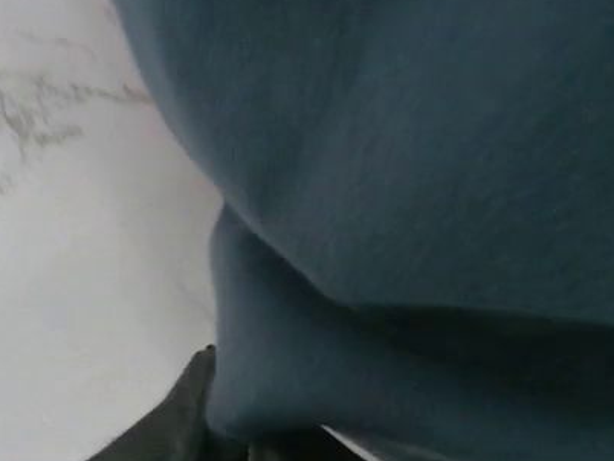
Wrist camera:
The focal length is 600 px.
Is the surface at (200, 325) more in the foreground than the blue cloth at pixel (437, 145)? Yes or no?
no

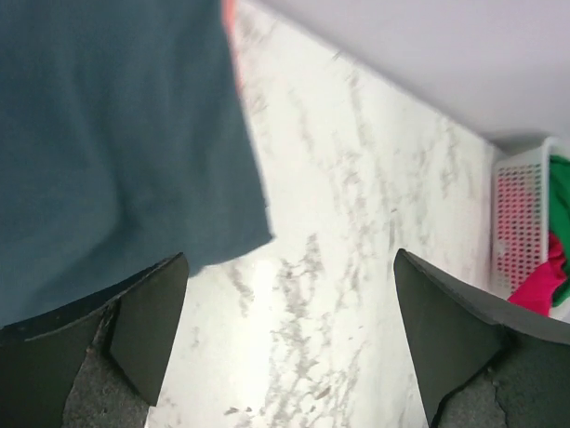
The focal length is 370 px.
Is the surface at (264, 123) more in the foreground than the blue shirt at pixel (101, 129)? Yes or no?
no

